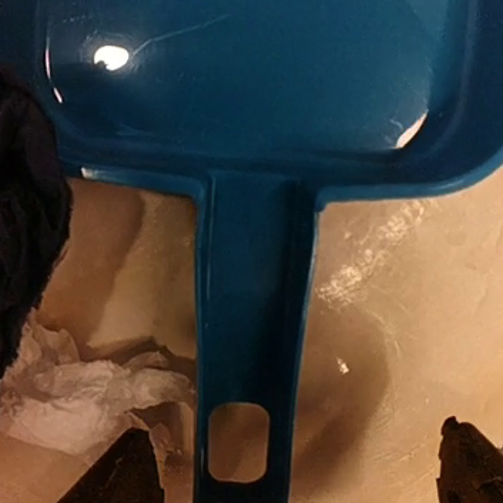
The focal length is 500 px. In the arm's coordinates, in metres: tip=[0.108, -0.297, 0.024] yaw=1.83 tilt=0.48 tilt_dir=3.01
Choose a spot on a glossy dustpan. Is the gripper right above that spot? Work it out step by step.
Glossy dustpan: at (264, 3)
Spot straight below the gripper: (291, 433)
Error right in the picture ≈ -0.003 m
Error up in the picture ≈ 0.096 m
Picture right, in the arm's axes = (cos(yaw), sin(yaw)) = (cos(1.83), sin(1.83)) = (-0.256, 0.967)
Picture up, in the arm's axes = (-sin(yaw), cos(yaw)) = (-0.967, -0.256)
Move = error right · picture right + error up · picture up = -0.003 · (-0.256, 0.967) + 0.096 · (-0.967, -0.256) = (-0.092, -0.027) m
Goal = tip + move = (0.108, -0.297) + (-0.092, -0.027) = (0.016, -0.324) m
Distance to move = √((-0.092)² + (-0.027)²) = 0.096 m
Lined up (within 0.02 m)? 0.096 ≥ 0.02, so no
